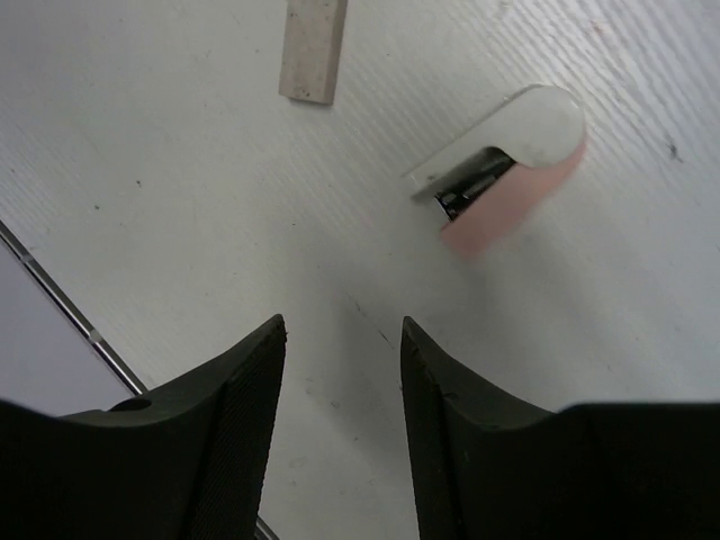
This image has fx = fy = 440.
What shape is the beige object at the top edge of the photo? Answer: a rectangular block
Would you say the spot at pixel (694, 232) sits under 70 mm away from the camera? True or false? Answer: False
please estimate depth for the longer beige eraser at pixel (313, 51)
[mm] Just the number. Answer: 171
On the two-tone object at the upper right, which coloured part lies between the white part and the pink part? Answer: the black part
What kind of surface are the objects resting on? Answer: a scuffed, whitish flat surface
How far does the camera sit from the spot at pixel (48, 288)? [mm] Just the number. Answer: 276
Tell me the distance between the camera and the spot at pixel (437, 118). [mm] Just the number. Answer: 176
